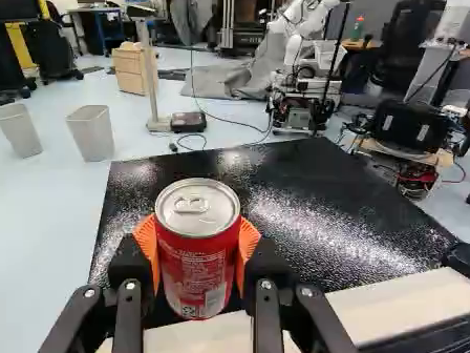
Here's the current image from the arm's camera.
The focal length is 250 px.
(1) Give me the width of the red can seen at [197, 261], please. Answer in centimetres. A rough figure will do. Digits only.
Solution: 5
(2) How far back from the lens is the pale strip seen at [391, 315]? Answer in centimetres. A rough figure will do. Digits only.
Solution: 24
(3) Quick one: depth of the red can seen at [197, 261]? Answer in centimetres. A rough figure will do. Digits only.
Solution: 16
